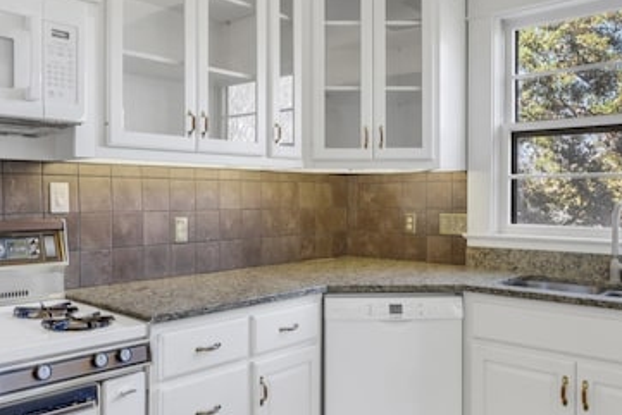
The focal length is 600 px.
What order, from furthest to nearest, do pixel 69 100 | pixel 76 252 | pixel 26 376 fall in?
pixel 76 252 → pixel 69 100 → pixel 26 376

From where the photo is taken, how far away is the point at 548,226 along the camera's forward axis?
9.51 ft

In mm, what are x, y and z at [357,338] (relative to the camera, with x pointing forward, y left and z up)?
(2447, -178, -521)

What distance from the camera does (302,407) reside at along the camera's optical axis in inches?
92.0

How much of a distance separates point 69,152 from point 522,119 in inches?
83.7

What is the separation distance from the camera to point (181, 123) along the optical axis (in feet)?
7.21

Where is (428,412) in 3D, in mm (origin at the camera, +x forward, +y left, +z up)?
(2502, -461, -822)

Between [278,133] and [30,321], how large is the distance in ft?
4.26

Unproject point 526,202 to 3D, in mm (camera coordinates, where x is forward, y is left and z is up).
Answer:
(3009, -1019, 28)

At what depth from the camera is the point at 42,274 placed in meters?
1.99

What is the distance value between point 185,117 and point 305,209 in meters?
1.16

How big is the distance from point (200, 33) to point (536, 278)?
180 cm

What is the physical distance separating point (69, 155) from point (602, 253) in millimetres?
2183

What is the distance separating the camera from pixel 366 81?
2.79 meters

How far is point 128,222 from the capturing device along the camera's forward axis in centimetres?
235

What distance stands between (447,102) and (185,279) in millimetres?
1462

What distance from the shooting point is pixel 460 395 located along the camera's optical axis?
251 centimetres

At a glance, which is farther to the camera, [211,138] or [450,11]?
[450,11]

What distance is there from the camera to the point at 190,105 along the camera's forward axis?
223cm

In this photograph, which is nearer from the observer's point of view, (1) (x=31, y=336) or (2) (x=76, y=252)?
(1) (x=31, y=336)

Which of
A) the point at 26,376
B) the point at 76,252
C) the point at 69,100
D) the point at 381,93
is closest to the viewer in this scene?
the point at 26,376

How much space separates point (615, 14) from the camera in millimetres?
2732
